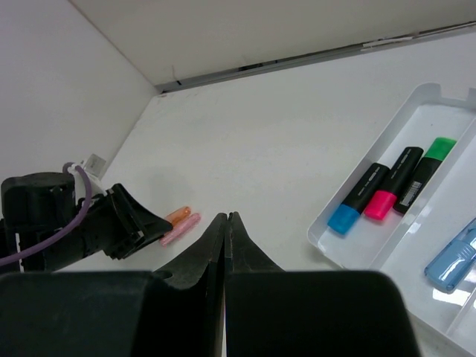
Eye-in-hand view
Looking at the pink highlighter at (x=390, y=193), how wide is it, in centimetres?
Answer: It measures about 2.4 centimetres.
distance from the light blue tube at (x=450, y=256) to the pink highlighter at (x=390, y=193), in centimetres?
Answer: About 8.8 centimetres.
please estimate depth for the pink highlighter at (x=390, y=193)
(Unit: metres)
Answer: Estimated at 0.341 metres.
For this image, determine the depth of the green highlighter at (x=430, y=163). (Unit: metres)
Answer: Close to 0.336 metres.
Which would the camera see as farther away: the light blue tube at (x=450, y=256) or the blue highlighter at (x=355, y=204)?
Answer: The blue highlighter is the more distant one.
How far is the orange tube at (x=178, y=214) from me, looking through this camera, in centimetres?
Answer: Close to 52.2 centimetres.
